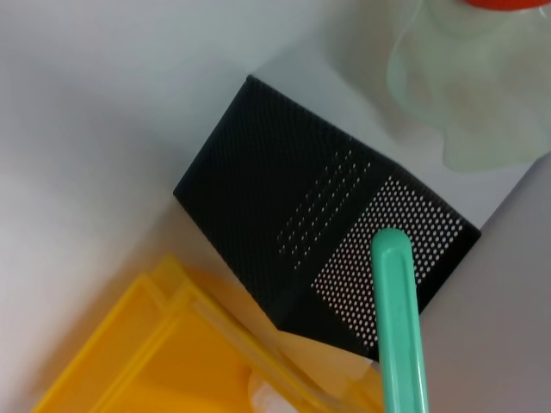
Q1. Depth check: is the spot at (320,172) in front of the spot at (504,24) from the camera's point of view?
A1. yes

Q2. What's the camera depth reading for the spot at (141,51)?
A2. about 22.6 cm

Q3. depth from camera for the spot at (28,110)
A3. about 21.3 cm

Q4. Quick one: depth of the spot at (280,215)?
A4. about 20.5 cm

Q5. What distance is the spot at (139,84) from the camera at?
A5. about 23.2 cm

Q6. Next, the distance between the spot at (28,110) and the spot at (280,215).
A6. about 11.1 cm

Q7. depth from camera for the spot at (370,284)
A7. about 24.7 cm

